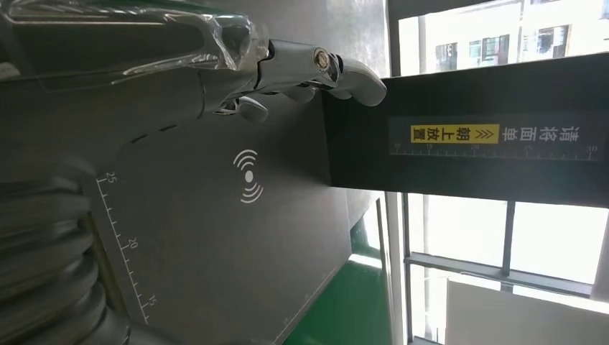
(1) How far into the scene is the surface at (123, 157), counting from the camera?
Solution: 0.181 m
